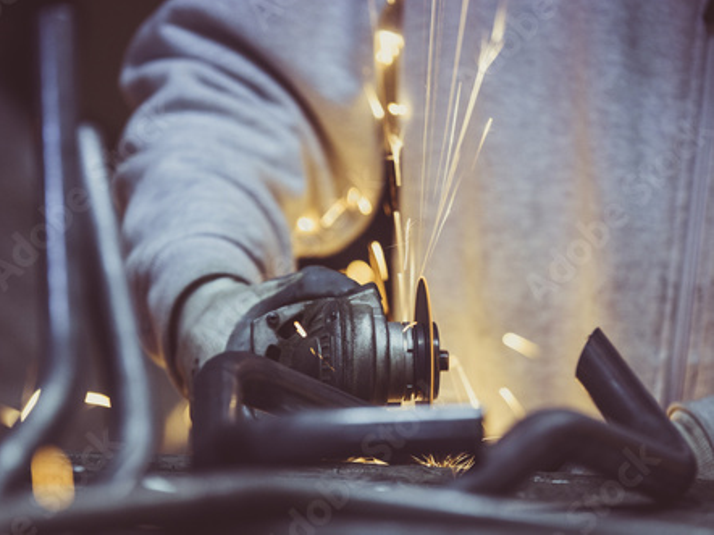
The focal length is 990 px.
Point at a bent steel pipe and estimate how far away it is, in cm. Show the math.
Pixel: (309, 421)
Edge pixels: (193, 408), (480, 437)
Apparent size = √((480 - 193)² + (437 - 408)²) = 288 px
Real size ≈ 20.4 cm
Distance from the camera = focal length × real size / apparent size = 990 × 20.4 / 288 = 70.1 cm
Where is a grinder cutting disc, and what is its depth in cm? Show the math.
Pixel: (425, 348)
Edge pixels: (422, 278), (428, 403)
Apparent size = √((428 - 422)² + (403 - 278)²) = 125 px
Real size ≈ 11.7 cm
Distance from the camera = focal length × real size / apparent size = 990 × 11.7 / 125 = 92.7 cm
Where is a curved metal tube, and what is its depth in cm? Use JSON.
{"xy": [55, 277], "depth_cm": 67.6}
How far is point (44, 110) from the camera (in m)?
0.735
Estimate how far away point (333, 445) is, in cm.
66.1
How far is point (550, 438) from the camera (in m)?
0.640
